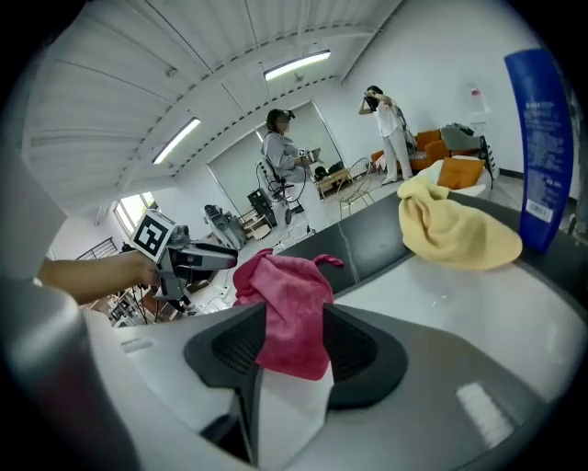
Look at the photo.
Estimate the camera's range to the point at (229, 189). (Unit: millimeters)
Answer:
~4000 millimeters
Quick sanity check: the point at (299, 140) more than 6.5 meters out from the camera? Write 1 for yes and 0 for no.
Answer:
0
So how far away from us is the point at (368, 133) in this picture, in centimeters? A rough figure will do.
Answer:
~324 centimeters
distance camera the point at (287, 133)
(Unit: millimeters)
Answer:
~3423 millimeters
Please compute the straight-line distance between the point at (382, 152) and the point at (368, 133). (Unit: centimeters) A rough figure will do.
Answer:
~102 centimeters
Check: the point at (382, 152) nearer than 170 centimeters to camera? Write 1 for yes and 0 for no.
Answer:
0
